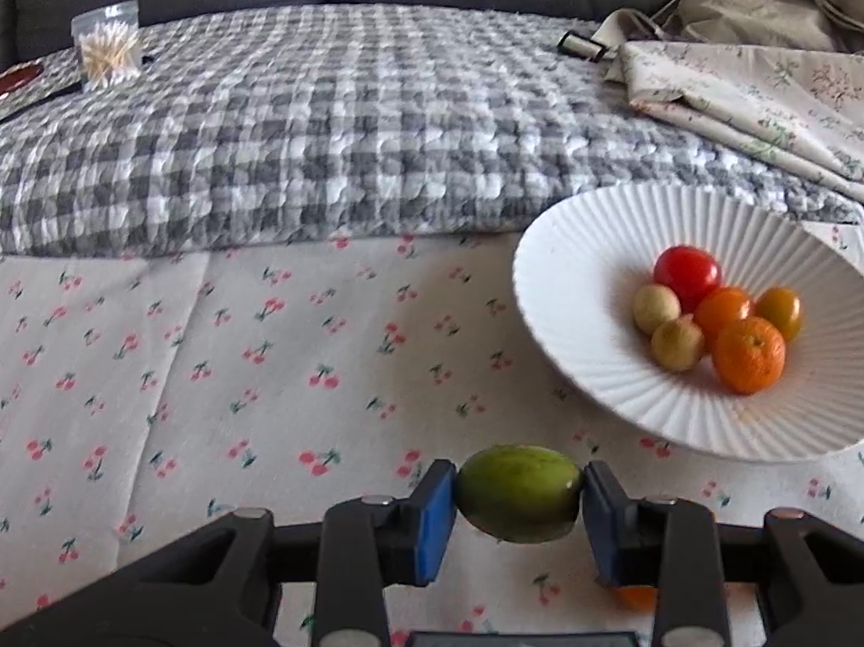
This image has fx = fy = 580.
**The green fruit near <521, 494> — depth (m)? Tell me briefly.**
The camera is 0.135 meters from the green fruit near <521, 494>.

**The red tomato near <686, 268> — depth (m)? Tell me briefly.**
The camera is 0.312 meters from the red tomato near <686, 268>.

**The cherry-print cloth near <105, 406> — depth (m)? Tell me briefly.**
The camera is 0.243 meters from the cherry-print cloth near <105, 406>.

**I need the width of the red tomato near <686, 268>. [m] Tell me briefly.**
Best guess: 0.034 meters.

**Report the point-to-point distance between the green fruit near <521, 494> and the cherry-print cloth near <105, 406>. [m] Tell me briefly.**
Somewhere around 0.239 meters.

